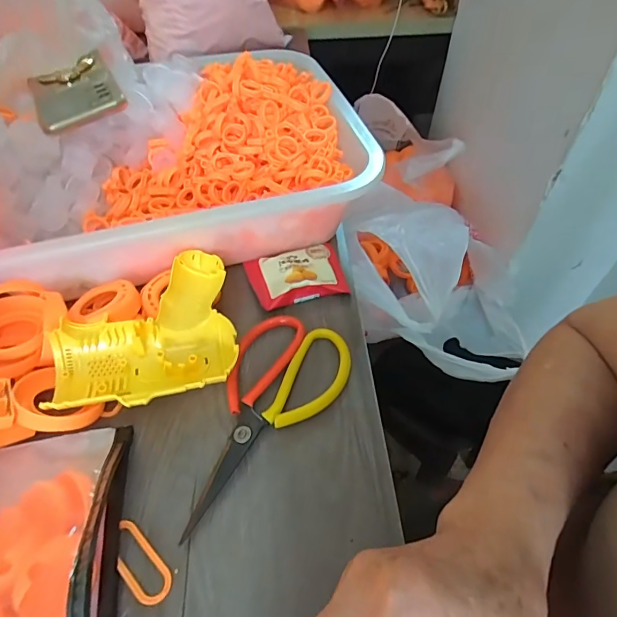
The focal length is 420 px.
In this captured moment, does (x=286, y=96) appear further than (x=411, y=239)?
No

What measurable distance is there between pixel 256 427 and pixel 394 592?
0.550 ft

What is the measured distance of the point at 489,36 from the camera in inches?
30.32

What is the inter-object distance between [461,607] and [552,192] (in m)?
0.530

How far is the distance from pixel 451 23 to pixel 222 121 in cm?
62.3

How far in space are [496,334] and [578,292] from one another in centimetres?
19.7

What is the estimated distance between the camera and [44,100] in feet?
1.308

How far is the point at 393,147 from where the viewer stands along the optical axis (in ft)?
2.913

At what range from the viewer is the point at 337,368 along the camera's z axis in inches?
13.16

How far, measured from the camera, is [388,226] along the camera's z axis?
542 mm

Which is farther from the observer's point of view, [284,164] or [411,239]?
[411,239]

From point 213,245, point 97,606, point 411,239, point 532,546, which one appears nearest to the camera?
point 532,546

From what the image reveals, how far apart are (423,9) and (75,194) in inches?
30.06

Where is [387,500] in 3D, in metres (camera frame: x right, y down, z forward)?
(0.051, 0.125, 0.272)

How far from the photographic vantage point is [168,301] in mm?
336

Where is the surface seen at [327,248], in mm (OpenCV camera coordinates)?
(18, -58, 406)

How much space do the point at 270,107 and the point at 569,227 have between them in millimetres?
454

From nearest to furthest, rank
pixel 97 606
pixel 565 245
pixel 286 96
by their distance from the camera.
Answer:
pixel 97 606 < pixel 286 96 < pixel 565 245

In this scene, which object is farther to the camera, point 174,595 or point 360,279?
point 360,279

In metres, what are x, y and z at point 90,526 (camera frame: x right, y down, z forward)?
(-0.117, 0.117, 0.223)

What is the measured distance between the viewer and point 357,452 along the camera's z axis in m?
0.290

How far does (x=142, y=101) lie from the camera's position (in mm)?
412

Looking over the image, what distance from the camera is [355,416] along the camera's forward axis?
30.6 centimetres
